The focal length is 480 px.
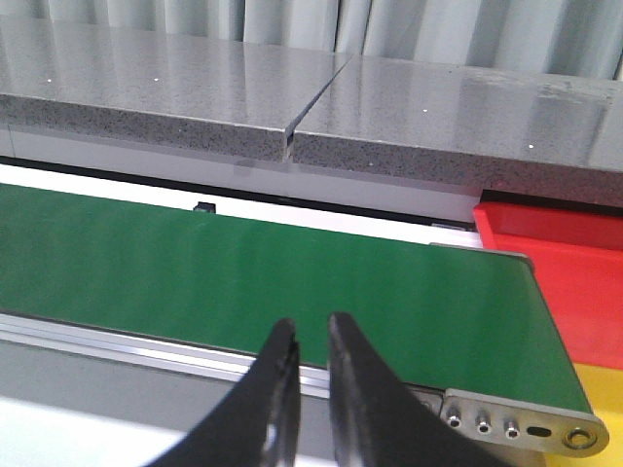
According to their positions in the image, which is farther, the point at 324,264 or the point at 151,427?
the point at 324,264

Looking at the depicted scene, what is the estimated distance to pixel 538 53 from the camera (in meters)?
1.03

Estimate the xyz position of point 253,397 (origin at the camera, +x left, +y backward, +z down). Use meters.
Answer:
(0.009, -0.078, 0.028)

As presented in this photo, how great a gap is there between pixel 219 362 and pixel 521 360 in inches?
6.67

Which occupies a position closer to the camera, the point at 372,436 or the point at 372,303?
the point at 372,436

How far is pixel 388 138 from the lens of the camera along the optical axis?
531mm

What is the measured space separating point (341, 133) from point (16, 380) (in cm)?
37.3

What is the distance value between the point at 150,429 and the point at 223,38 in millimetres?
1010

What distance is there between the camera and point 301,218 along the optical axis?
0.56 m

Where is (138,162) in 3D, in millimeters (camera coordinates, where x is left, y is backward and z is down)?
(211, -600, -74)

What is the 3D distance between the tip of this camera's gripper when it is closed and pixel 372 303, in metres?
0.20

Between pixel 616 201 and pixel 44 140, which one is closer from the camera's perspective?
pixel 616 201

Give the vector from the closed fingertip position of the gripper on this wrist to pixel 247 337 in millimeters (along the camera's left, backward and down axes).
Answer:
(37, -156, 33)

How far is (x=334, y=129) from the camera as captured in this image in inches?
21.47

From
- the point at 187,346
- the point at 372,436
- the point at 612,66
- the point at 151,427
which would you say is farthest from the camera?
the point at 612,66

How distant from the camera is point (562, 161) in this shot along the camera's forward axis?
49.8 centimetres

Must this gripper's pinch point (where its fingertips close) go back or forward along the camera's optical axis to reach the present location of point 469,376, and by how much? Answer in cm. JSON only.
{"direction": "forward", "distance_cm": 14.3}

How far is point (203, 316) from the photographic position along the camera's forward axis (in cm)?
28.5

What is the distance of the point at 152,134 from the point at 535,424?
481 millimetres

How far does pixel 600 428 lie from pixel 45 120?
616mm

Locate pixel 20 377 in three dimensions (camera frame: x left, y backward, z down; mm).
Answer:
(192, -323, 104)

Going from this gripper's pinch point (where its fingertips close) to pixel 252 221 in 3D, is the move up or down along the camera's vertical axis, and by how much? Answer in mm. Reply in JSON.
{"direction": "up", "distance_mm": 33}

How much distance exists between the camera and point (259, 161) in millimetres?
565

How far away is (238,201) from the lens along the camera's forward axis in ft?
1.91

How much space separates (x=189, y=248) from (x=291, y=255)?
7.5cm

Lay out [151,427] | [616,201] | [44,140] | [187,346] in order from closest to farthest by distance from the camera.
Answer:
[187,346]
[151,427]
[616,201]
[44,140]

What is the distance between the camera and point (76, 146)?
605 mm
